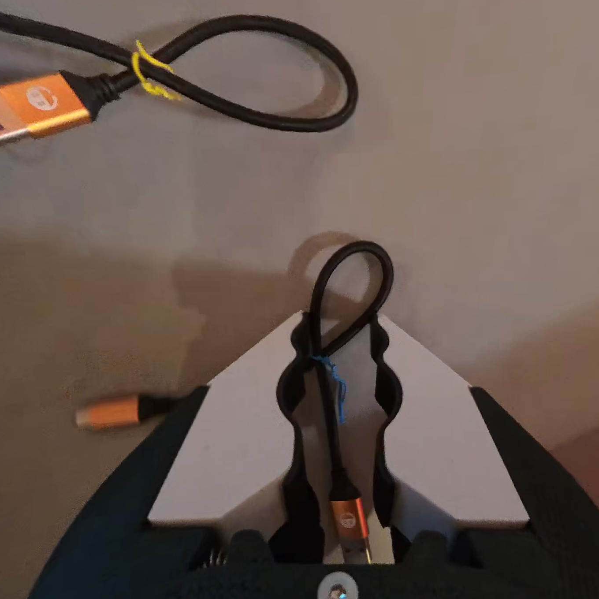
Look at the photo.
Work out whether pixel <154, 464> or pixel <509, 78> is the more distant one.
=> pixel <509, 78>
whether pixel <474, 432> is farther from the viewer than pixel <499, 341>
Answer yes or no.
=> No.
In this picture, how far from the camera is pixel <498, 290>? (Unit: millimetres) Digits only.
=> 148
